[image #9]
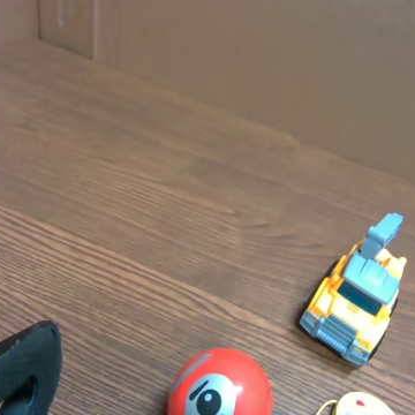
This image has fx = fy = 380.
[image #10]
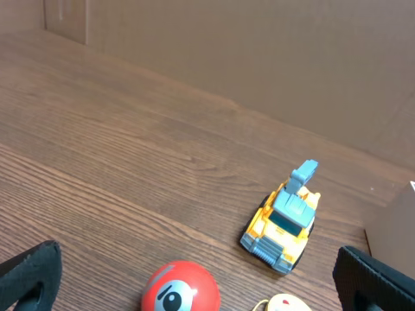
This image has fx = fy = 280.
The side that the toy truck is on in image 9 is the right.
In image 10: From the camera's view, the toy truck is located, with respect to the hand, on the right.
